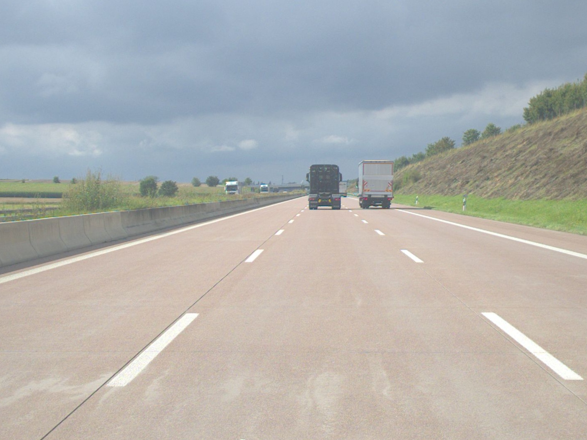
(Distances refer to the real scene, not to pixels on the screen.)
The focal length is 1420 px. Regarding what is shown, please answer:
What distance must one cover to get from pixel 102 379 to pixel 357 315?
6140 millimetres

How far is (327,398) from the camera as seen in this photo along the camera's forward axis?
10333 millimetres

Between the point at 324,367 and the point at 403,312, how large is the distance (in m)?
5.35

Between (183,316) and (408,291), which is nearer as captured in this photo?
(183,316)

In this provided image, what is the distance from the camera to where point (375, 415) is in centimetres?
955

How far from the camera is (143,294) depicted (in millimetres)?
19813

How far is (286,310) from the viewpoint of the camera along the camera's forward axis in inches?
691

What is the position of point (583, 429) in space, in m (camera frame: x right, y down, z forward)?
(1.85, 1.32, 9.03)

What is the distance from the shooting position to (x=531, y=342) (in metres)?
13.9

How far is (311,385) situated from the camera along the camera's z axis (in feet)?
36.1

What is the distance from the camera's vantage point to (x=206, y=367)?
39.6ft

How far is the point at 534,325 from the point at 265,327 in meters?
3.00

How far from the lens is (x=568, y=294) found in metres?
20.5

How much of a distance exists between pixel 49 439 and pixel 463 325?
7780mm

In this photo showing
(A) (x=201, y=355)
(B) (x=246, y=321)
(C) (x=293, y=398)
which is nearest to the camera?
(C) (x=293, y=398)

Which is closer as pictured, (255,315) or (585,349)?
(585,349)

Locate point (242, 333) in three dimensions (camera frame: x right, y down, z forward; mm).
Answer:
(-524, 1166, 14811)

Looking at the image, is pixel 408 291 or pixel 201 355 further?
pixel 408 291

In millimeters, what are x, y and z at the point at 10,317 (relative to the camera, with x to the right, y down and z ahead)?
(-3269, 1113, 16544)

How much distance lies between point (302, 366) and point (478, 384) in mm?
1728

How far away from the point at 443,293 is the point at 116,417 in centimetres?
1130

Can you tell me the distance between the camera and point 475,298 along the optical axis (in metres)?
19.3

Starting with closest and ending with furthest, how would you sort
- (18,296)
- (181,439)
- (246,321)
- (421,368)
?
(181,439) → (421,368) → (246,321) → (18,296)
